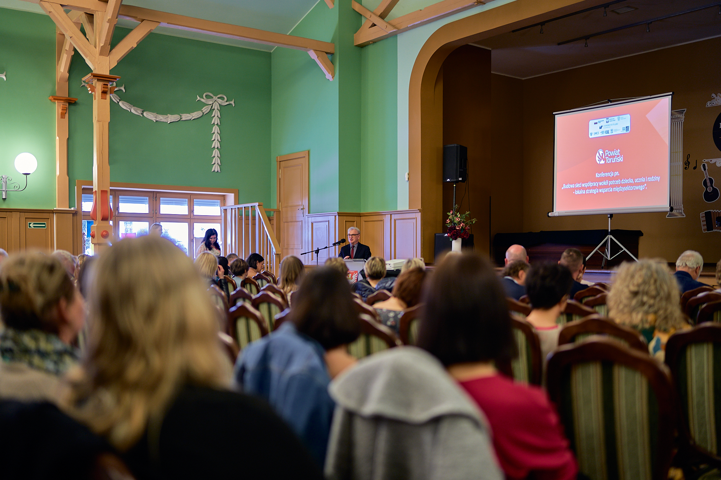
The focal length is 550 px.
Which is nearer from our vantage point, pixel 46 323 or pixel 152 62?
pixel 46 323

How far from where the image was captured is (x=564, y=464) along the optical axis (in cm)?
115

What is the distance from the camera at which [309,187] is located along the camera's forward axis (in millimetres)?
10125

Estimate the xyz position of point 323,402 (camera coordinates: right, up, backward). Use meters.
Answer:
(-0.09, -0.38, -1.28)

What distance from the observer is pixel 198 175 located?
34.9ft

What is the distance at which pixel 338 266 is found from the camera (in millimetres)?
3896

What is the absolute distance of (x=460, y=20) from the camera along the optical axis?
791 cm

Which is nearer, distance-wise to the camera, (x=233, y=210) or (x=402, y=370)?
(x=402, y=370)

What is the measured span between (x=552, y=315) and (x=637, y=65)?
10.2 metres

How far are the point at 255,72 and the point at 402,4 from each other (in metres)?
3.66

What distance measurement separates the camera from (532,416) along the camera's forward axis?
1105 mm

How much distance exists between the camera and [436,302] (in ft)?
3.78

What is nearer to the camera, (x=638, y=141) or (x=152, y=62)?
(x=638, y=141)

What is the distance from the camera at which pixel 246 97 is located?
11062 millimetres

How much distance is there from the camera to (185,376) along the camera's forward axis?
2.90ft

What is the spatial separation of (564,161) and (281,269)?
6.26 metres

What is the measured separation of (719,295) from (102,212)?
6.58 m

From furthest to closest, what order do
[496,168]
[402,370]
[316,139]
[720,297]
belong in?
[496,168] > [316,139] > [720,297] > [402,370]

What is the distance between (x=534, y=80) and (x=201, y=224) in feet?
25.7

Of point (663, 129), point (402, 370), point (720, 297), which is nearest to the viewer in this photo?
point (402, 370)

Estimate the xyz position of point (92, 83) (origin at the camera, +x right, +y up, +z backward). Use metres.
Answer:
(-4.16, 2.43, -8.52)

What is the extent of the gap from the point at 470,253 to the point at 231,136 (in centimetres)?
1027

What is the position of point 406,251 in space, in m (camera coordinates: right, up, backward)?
(0.74, -0.19, -8.82)
